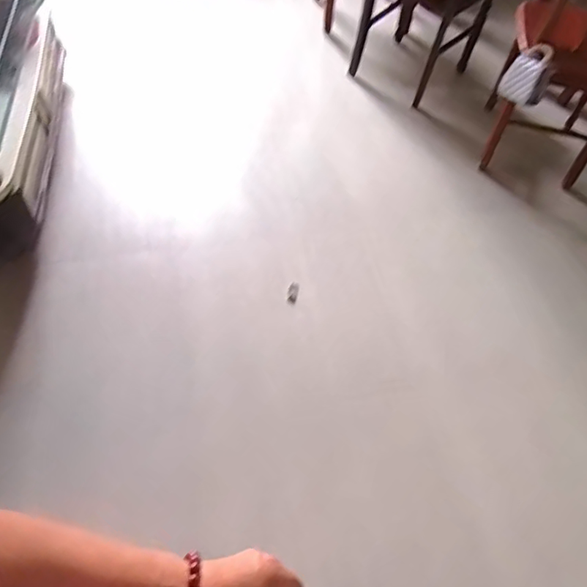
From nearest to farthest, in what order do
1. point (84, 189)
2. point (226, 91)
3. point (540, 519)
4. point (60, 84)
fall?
point (540, 519), point (84, 189), point (60, 84), point (226, 91)

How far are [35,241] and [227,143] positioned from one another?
0.834 m

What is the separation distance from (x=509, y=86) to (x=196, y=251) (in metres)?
1.166

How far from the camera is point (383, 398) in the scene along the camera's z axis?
1.370m

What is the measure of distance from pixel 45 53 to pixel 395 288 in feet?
4.872

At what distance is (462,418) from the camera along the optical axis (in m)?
1.336

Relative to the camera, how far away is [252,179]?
1838mm

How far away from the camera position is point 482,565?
113.3 centimetres

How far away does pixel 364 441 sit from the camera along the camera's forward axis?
1.331m

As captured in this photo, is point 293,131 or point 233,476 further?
point 293,131

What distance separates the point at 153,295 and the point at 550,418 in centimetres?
119.1

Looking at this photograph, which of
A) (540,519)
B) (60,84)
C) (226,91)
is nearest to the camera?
(540,519)

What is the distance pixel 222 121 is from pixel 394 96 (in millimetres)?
779

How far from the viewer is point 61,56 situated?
1.949 m

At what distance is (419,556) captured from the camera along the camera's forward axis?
117.3cm

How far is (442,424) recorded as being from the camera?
1.341 metres

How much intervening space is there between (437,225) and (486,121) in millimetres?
730

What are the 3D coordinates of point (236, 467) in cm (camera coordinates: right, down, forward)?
(-15.1, 46.4, 131.2)

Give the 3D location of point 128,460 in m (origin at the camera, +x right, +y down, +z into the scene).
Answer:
(-0.423, 0.429, 1.260)

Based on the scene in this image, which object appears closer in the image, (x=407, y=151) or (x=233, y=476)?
(x=233, y=476)

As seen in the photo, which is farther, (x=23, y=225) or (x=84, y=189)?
(x=84, y=189)

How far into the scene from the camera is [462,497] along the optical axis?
48.90 inches

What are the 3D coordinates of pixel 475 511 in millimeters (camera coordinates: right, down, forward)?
(449, 537, 1212)
